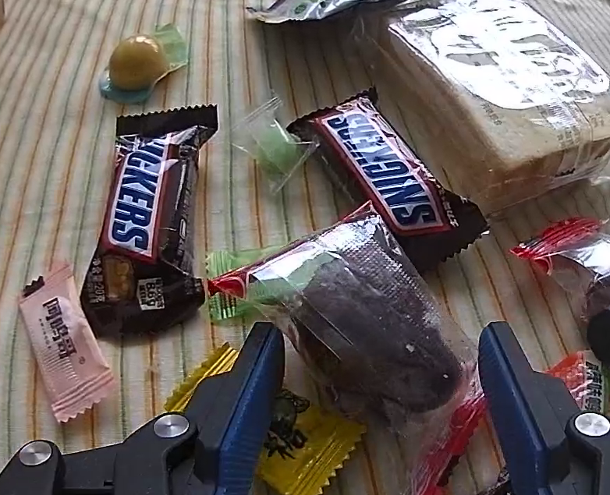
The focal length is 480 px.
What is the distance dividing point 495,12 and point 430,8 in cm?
3.2

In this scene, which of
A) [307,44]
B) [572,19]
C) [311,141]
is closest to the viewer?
[311,141]

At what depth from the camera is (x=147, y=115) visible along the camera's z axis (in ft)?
0.56

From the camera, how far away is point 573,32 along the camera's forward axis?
0.870ft

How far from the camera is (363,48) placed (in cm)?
21.3

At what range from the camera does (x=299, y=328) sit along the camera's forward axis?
10.5 centimetres

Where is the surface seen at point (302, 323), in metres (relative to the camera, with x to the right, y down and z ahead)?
(-0.001, 0.016, 0.103)

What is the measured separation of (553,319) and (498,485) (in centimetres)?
6.6

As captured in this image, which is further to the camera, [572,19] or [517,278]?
[572,19]

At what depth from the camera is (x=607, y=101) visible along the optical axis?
0.516 feet

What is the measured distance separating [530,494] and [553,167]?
0.12 meters

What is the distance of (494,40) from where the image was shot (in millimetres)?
178

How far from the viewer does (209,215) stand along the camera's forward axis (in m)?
0.16

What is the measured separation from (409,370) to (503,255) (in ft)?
0.26

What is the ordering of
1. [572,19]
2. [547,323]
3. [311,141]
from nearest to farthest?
[547,323] < [311,141] < [572,19]

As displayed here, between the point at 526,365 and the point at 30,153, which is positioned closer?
the point at 526,365

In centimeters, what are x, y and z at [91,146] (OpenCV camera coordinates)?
(-8.6, -3.8, 17.6)

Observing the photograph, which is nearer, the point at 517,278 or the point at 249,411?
the point at 249,411

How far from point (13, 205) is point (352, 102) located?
0.14 metres

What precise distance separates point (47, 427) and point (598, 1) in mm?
447

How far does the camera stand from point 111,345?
13.3 cm

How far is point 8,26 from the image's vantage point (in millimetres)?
218

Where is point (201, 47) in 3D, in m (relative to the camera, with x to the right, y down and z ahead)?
(-0.052, -0.094, 0.214)
